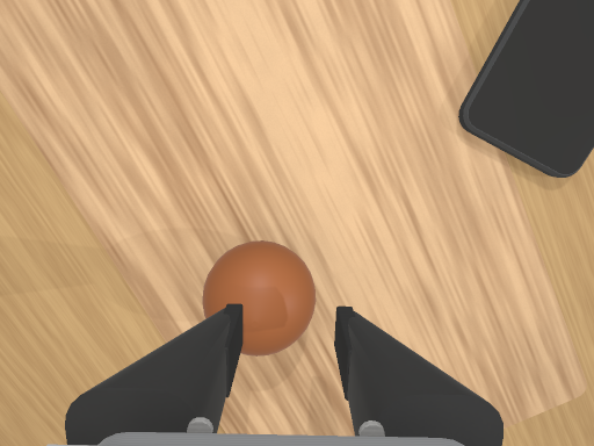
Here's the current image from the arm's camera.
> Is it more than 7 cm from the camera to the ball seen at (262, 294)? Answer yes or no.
yes
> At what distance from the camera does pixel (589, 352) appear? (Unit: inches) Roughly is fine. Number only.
9
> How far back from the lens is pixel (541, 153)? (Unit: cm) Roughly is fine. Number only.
18
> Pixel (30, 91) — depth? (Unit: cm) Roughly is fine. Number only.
18
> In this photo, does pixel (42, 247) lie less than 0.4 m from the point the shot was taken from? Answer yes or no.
yes
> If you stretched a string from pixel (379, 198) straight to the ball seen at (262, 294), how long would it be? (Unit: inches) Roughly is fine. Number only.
4
